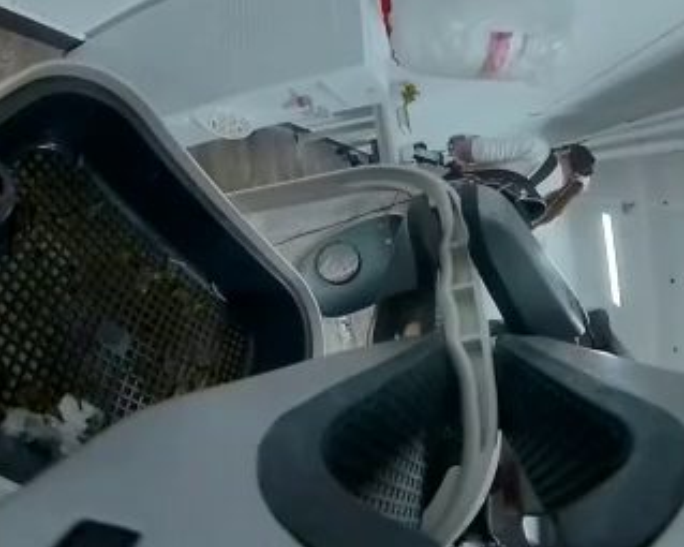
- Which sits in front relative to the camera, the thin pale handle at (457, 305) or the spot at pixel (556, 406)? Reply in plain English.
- Between the spot at pixel (556, 406) and the thin pale handle at (457, 305), the nearer to the camera turns out to be the spot at pixel (556, 406).
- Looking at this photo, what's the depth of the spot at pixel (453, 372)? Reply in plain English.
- The camera is separated from the spot at pixel (453, 372) by 10.7 centimetres.
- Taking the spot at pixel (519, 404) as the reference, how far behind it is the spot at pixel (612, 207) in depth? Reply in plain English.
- The distance from the camera to the spot at pixel (612, 207) exceeds that to the spot at pixel (519, 404) by 249.9 centimetres.
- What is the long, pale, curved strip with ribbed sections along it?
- It looks like a thin, pale, curved handle.
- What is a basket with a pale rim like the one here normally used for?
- Holding or carrying things
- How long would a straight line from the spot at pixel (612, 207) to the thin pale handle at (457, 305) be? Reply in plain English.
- The 3D distance between the spot at pixel (612, 207) and the thin pale handle at (457, 305) comes to 377.6 centimetres.
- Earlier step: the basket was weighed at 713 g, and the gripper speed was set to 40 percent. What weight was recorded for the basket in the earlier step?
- 713 g
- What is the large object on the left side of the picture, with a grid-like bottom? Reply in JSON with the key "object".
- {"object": "dark basket with a pale rim"}
